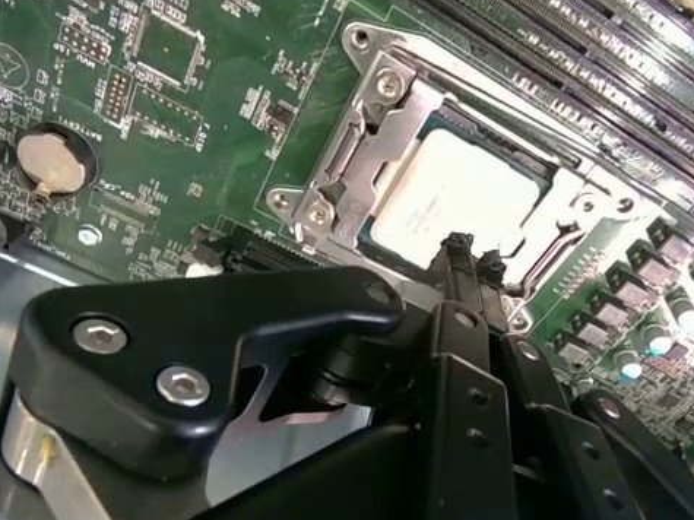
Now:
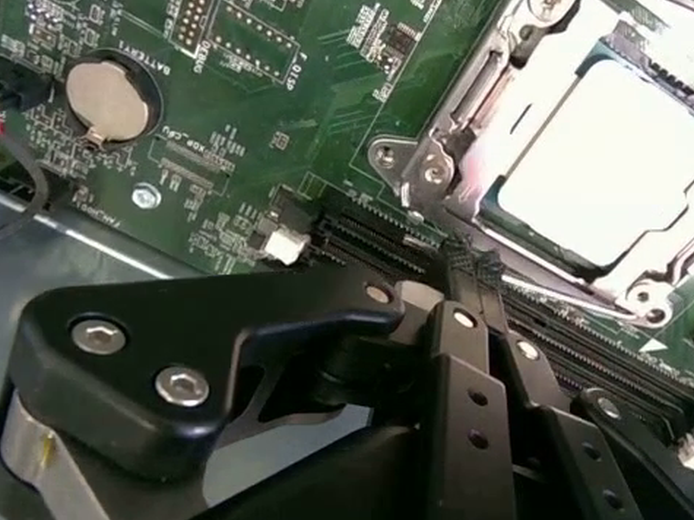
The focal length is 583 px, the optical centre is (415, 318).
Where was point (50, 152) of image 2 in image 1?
[8, 201]
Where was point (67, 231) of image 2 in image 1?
[26, 265]
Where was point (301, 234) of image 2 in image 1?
[216, 265]
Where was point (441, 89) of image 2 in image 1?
[319, 151]
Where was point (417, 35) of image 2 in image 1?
[294, 109]
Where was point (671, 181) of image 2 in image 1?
[507, 219]
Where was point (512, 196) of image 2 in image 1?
[381, 232]
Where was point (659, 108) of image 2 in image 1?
[488, 163]
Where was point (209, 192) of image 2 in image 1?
[141, 231]
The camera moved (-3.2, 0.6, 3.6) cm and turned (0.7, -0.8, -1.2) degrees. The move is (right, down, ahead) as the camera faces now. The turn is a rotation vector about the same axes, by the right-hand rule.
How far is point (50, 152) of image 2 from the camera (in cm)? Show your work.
Same point in image 1: (8, 201)
Lens distortion: small
Without the rotation = (8, 201) rotated by (-0.7, 0.8, 1.2) degrees = (23, 201)
Disparity in y = 201 - 152 = 49 px
Pixels from centre = 201 - 318 = -117 px
Depth = (focal length · move down - pixels from centre · move ahead) / disparity = (583 · 0.6 - (-117) · 3.6) / 49 = (349.8 - (-421.2)) / 49 = 771 / 49 = 15.7 cm
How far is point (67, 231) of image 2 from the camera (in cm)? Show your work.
Same point in image 1: (26, 265)
Lens distortion: small
Without the rotation = (26, 265) rotated by (-0.7, 0.8, 1.2) degrees = (39, 265)
Disparity in y = 265 - 231 = 34 px
Pixels from centre = 265 - 318 = -53 px
Depth = (focal length · move down - pixels from centre · move ahead) / disparity = (583 · 0.6 - (-53) · 3.6) / 34 = (349.8 - (-190.8)) / 34 = 540.6 / 34 = 15.9 cm
